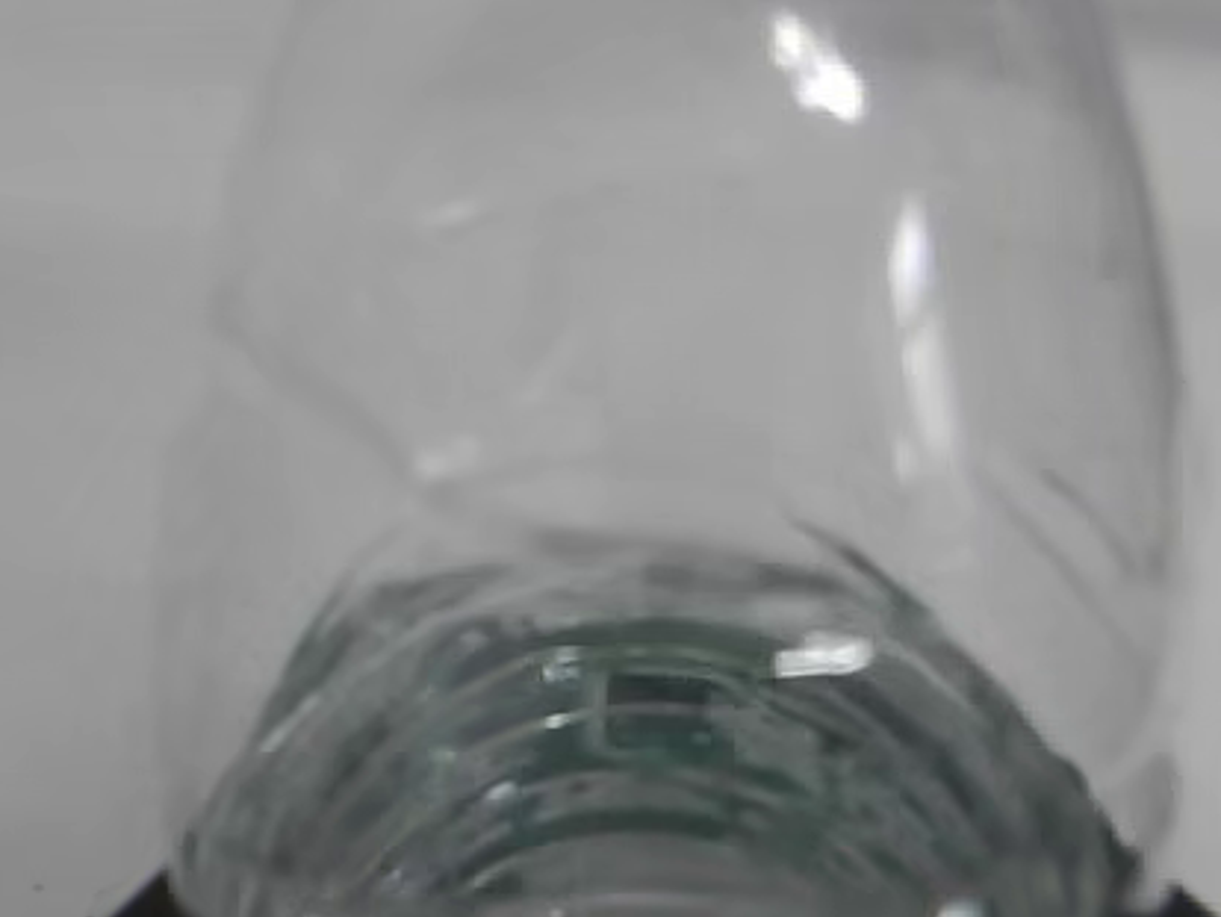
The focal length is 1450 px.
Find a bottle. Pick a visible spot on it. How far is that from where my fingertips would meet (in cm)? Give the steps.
Where the fingertips would meet: pixel (649, 896), depth ≈ 12.0 cm
Bottle: pixel (676, 549), depth ≈ 27.9 cm
Forward = object depth - fingertip depth = 27.9 - 12.0 = 15.9 cm
Right of the fingertips ≈ 0.9 cm
Down from the fingertips ≈ -2.0 cm
Straight-line distance = sqrt(forward^2 + right^2 + down^2) = sqrt(15.9^2 + 0.9^2 + (-2.0)^2) = 16.1 cm
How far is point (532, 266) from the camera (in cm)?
36.8
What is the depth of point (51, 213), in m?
0.389
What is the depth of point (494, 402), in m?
0.320
